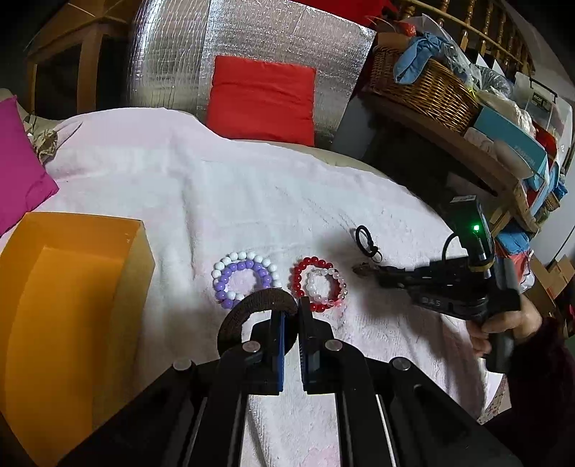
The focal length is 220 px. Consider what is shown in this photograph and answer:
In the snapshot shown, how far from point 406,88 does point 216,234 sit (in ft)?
2.465

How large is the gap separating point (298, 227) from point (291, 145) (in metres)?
0.473

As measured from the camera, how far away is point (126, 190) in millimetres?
287

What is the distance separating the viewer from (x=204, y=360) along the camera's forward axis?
16.0 centimetres

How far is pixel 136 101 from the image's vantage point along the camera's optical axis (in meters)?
0.622

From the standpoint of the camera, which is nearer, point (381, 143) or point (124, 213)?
point (124, 213)

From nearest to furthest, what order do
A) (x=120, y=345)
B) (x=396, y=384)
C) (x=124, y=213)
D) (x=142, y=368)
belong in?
(x=396, y=384)
(x=120, y=345)
(x=142, y=368)
(x=124, y=213)

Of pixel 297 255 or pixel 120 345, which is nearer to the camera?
pixel 120 345

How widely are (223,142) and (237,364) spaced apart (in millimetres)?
538

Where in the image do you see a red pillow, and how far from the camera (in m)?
(262,99), 0.653 m

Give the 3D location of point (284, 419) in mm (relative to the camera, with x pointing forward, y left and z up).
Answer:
(139, 2, -140)

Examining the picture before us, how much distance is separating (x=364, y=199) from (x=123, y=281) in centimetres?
44.1

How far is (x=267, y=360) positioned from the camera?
0.077 meters

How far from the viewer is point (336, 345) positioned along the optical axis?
0.080 m

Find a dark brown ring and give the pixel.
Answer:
[257, 305]

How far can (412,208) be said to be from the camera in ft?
1.668

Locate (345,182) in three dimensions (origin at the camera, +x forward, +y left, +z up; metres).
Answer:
(0.479, -0.134, 0.148)

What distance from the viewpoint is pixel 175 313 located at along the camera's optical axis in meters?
0.182

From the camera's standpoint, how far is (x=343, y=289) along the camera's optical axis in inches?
9.62
